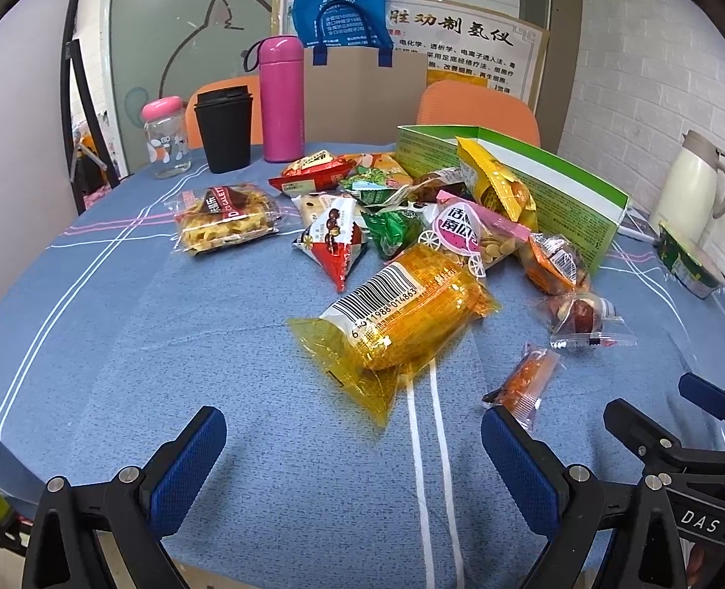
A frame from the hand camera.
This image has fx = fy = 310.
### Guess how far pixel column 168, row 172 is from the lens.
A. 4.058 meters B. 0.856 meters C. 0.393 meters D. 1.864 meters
C

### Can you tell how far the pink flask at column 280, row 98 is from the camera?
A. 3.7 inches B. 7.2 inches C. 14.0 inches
C

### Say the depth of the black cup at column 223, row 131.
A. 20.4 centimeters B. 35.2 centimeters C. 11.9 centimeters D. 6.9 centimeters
B

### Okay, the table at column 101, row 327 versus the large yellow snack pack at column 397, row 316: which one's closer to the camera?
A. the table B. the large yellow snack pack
B

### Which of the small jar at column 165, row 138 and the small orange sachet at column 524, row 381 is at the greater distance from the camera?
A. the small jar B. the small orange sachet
A

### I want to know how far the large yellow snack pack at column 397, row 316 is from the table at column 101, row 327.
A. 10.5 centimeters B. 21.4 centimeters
B

